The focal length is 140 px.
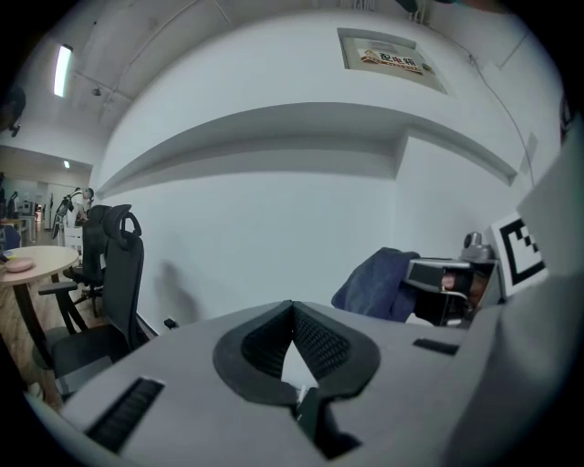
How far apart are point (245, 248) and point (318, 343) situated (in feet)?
1.626

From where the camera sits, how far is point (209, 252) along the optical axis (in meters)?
0.573

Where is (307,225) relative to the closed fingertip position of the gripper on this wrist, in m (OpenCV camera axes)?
(0.048, -0.078, 0.359)

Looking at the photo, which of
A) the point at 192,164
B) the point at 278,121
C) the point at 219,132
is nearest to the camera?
the point at 278,121

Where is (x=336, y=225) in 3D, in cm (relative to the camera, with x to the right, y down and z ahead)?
(14.9, -2.4, 44.7)

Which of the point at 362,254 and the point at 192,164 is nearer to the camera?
the point at 362,254

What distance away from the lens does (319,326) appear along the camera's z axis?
73mm

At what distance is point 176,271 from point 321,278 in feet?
2.594

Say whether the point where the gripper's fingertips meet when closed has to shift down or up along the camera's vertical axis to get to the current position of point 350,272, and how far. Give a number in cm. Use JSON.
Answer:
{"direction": "down", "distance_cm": 8.1}

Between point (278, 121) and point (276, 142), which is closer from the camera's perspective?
point (278, 121)

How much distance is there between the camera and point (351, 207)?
434 mm

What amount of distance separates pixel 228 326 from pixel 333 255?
1.398 feet

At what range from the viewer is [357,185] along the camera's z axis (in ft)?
1.398

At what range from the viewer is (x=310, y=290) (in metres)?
0.473

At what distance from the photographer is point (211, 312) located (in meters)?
0.592

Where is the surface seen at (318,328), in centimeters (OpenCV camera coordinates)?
(1.6, 5.9, 7.4)

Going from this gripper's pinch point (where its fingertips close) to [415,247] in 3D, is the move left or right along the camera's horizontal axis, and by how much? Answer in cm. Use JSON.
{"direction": "right", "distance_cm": 32.0}

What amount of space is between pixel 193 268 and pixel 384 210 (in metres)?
0.871

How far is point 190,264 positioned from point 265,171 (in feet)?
1.945

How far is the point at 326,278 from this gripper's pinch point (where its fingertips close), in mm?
383

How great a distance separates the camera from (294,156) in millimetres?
471

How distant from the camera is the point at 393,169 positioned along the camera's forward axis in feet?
1.288

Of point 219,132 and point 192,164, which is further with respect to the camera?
point 192,164

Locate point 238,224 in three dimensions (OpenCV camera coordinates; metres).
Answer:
(-0.212, -0.032, 0.531)

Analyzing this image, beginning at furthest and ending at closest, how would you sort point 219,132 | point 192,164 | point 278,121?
1. point 192,164
2. point 219,132
3. point 278,121

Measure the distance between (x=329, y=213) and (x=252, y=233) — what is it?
0.296m

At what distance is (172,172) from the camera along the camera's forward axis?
635 millimetres
